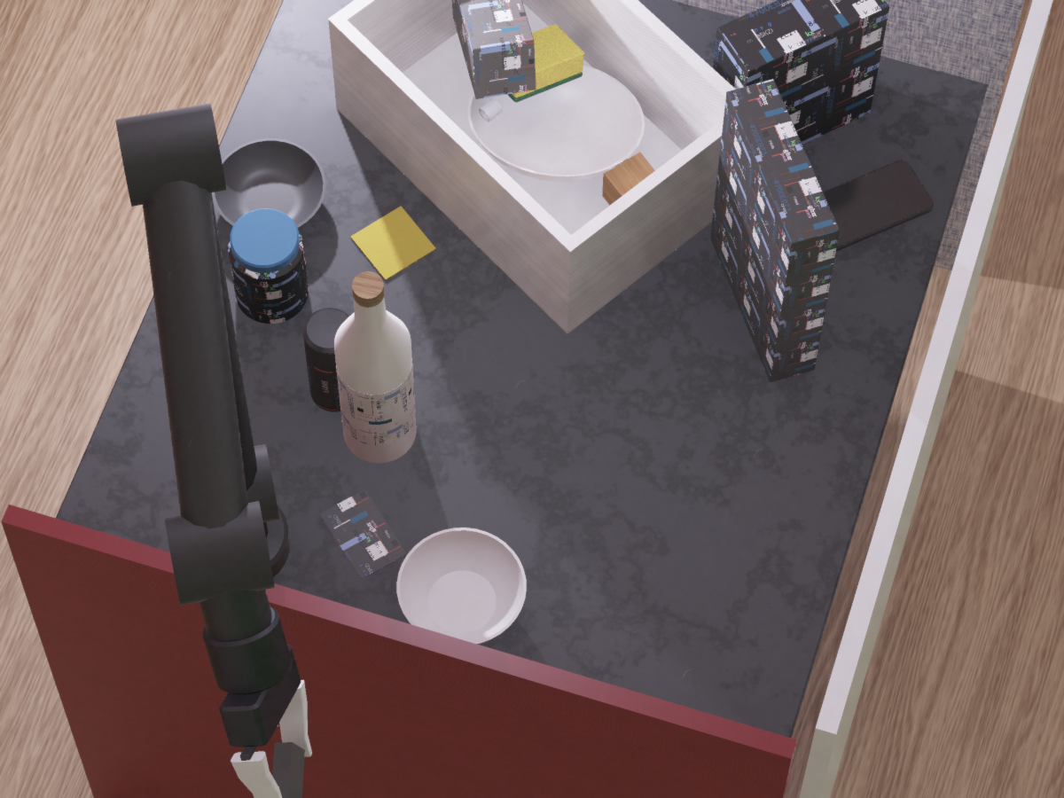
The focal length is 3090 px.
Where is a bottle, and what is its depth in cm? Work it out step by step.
Location: (375, 376)
Endpoints: (336, 369), (411, 364)
Span in the image = sqrt((411 - 336)^2 + (369 - 364)^2) = 75 px
Real span ≈ 7.4 cm
Distance = focal length * real span / span in the image = 3090 * 7.4 / 75 = 304.9 cm
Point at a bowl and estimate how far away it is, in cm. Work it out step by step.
Location: (462, 584)
Endpoints: (402, 564), (523, 600)
Span in the image = sqrt((523 - 402)^2 + (600 - 564)^2) = 126 px
Real span ≈ 12.7 cm
Distance = focal length * real span / span in the image = 3090 * 12.7 / 126 = 311.5 cm
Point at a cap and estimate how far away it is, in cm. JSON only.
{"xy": [490, 109], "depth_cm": 332.4}
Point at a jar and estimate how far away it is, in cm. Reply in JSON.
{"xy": [268, 266], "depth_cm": 316.3}
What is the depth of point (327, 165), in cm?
336.0
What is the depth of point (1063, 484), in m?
3.91
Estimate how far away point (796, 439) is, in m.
3.21
